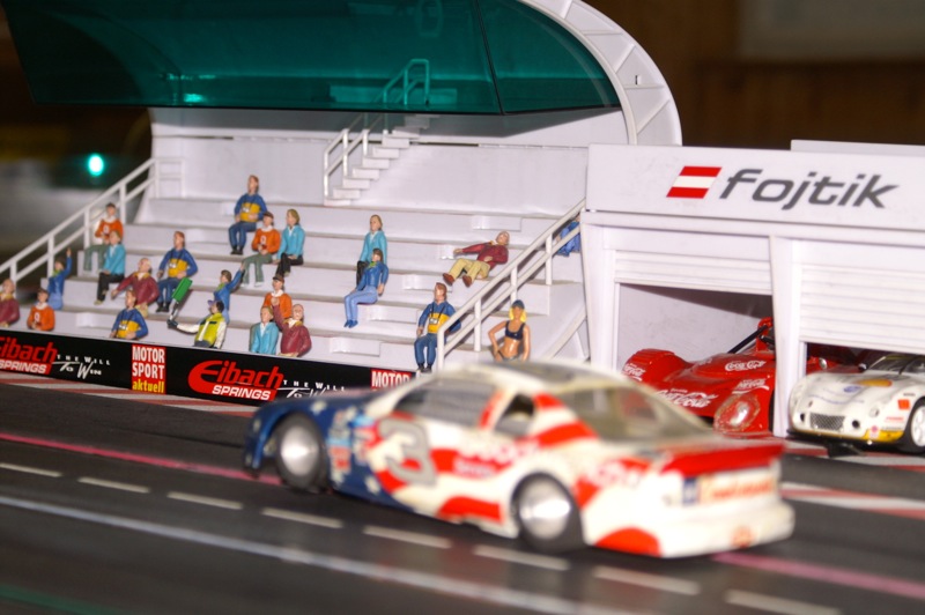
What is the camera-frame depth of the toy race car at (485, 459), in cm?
83.0
